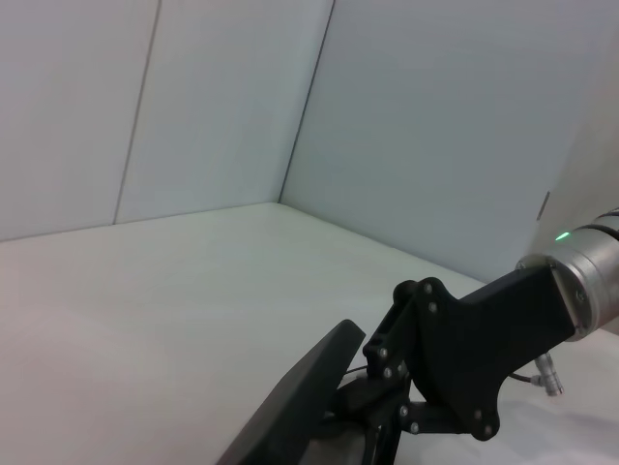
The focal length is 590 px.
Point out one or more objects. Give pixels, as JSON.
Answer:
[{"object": "case lid", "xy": [301, 397]}]

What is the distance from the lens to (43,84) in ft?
1.614

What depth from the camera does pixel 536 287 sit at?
0.346 meters

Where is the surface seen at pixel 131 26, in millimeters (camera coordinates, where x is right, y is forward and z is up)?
(-160, 555, 195)

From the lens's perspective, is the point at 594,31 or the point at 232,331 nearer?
the point at 232,331

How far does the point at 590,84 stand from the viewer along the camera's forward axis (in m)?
0.801

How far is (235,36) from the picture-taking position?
2.326 feet

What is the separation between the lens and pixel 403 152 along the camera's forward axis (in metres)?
0.906

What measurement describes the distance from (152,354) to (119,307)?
0.072 meters

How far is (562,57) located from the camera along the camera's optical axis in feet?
2.643

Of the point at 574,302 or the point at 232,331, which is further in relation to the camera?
the point at 232,331

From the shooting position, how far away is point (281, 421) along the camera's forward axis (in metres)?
0.245

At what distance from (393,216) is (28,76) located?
0.586m

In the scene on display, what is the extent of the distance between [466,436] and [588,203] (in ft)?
1.754

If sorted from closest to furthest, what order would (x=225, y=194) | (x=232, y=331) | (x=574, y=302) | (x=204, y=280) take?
(x=574, y=302)
(x=232, y=331)
(x=204, y=280)
(x=225, y=194)

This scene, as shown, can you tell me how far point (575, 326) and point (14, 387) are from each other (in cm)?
32.9

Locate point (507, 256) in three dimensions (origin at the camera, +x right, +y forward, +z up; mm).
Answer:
(301, 874, -30)

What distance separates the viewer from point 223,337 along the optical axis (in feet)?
1.545
